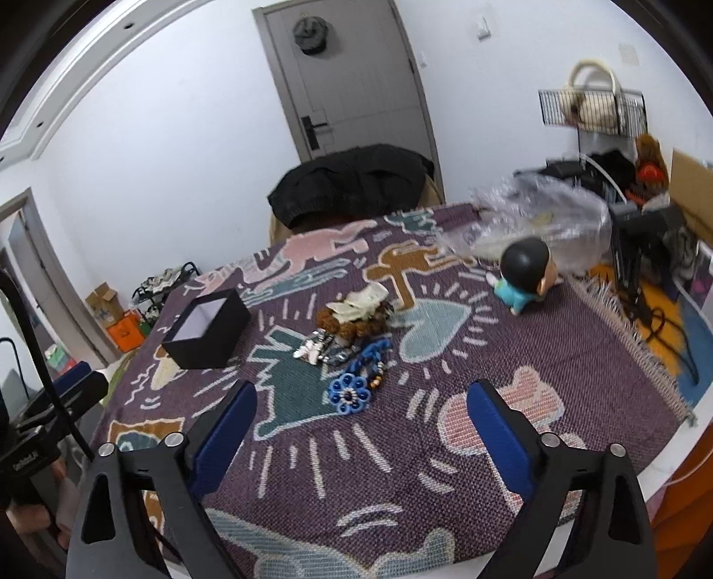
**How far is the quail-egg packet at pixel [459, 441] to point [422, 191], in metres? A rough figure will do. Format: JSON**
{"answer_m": null}

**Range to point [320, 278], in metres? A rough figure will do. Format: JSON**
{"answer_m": 0.47}

